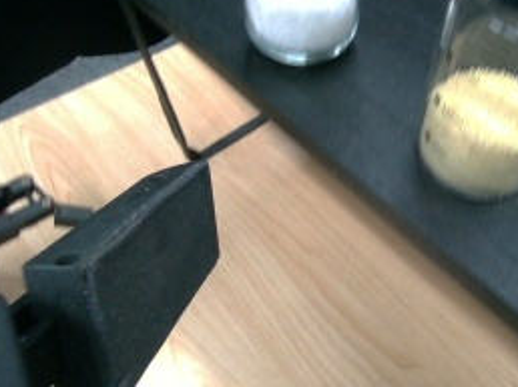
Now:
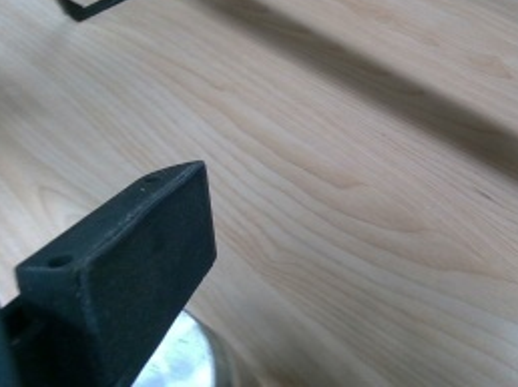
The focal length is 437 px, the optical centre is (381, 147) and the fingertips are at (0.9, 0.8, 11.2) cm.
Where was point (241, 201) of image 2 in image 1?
[325, 375]
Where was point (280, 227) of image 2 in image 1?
out of view
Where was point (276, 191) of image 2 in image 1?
[352, 367]
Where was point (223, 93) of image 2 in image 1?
[311, 256]
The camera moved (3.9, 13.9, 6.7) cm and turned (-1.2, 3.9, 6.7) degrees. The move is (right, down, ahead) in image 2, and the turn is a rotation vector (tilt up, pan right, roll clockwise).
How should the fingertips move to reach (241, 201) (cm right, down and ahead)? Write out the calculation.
In image 1: (325, 375)
Lens distortion: small
Without the rotation = (325, 375) rotated by (1.2, -3.9, -6.7) degrees = (322, 372)
Parallax in y = 372 − 201 = 171 px
Pixels from centre = 372 − 147 = 225 px
Depth = (focal length × move down − pixels from centre × move ahead) ÷ parallax = (437 × 13.9 − 225 × 6.7) ÷ 171 = (6074.3 − 1507.5) ÷ 171 = 4566.8 ÷ 171 = 26.7 cm
Right of the camera = (x − centre x) × depth ÷ focal length = (241 − 381) × 26.7 ÷ 437 = -8.6 cm
Down from the camera = (y − centre y) × depth ÷ focal length = (201 − 147) × 26.7 ÷ 437 = 3.3 cm
From the fingertips = (right, down, depth) − fingertips = (-8.6, 3.3, 26.7) − (0.9, 0.8, 11.2) = (-9.5, 2.5, 15.5) cm
Would closing now pinch that exact spot? no
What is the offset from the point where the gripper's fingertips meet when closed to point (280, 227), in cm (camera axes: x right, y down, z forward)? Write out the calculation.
In image 1: out of view, so can't triangulate
Depth ≈ 25.9 cm
Right of the camera = (x − centre x) × depth ÷ focal length = (280 − 381) × 25.9 ÷ 437 = -6.0 cm
Down from the camera = (y − centre y) × depth ÷ focal length = (227 − 147) × 25.9 ÷ 437 = 4.7 cm
From the fingertips = (right, down, depth) − fingertips = (-6.0, 4.7, 25.9) − (0.9, 0.8, 11.2) = (-6.9, 3.9, 14.7) cm
Would closing now pinch that exact spot? no
